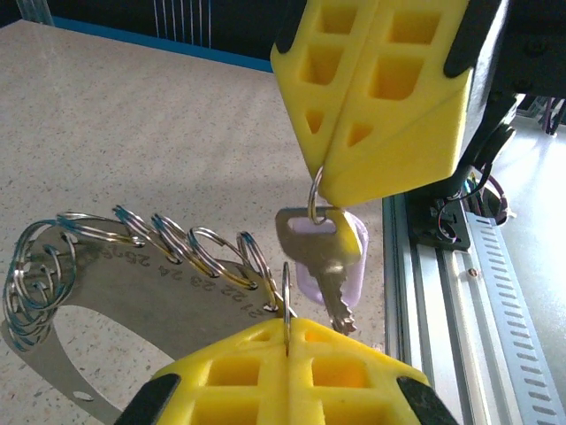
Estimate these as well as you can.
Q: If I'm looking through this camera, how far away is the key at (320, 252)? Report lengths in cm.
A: Close to 9.7 cm.
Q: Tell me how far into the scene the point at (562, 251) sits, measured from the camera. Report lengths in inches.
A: 16.4 in.
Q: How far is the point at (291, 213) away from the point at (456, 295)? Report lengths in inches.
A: Somewhere around 12.6 in.
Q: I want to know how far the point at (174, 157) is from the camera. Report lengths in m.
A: It's roughly 0.441 m from the lens.
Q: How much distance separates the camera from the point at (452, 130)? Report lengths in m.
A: 0.077 m.
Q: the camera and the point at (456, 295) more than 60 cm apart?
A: no
